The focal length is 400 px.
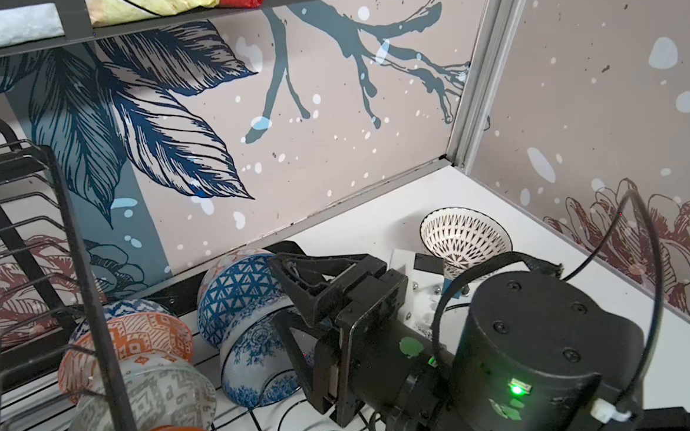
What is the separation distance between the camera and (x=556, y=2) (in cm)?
61.8

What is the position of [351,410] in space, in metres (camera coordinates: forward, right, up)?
(0.274, 0.004, -0.130)

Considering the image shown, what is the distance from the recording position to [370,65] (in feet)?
1.96

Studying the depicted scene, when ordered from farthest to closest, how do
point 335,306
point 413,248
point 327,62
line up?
1. point 413,248
2. point 327,62
3. point 335,306

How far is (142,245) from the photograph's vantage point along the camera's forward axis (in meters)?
0.49

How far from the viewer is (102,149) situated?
1.367ft

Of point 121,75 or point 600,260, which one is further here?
point 600,260

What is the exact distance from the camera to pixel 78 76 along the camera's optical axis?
14.77 inches

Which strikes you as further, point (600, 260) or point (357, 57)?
point (600, 260)

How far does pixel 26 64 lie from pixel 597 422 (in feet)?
1.56

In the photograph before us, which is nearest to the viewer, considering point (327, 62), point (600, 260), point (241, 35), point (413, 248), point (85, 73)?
point (85, 73)

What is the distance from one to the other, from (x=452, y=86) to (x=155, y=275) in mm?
563

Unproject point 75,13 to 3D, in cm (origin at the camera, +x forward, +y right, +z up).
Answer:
(22.2, -15.2, 10.5)

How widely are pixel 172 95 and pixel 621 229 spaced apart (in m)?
0.65

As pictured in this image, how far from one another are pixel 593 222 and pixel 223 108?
1.907ft

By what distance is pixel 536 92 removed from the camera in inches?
26.70

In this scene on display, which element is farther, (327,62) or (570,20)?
(570,20)

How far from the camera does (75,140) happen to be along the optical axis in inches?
15.59

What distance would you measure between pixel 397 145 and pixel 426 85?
9.8cm

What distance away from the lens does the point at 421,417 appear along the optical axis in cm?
22.5

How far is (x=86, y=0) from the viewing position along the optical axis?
22.2 centimetres

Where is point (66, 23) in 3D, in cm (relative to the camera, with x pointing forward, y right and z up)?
(22.2, -15.8, 10.1)

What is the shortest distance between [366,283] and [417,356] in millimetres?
53
